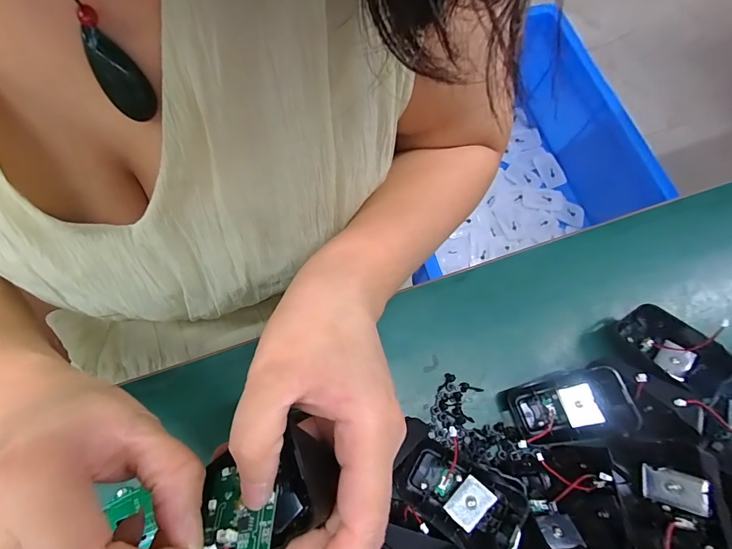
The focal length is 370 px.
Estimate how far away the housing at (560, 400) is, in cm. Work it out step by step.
Edge pixels: (502, 416), (632, 397)
Physical span ≈ 9.3 cm
Span in the image = √((632 - 502)² + (416 - 397)²) = 131 px
Depth = focal length × physical span / span in the image = 370 × 9.3 / 131 = 26.3 cm
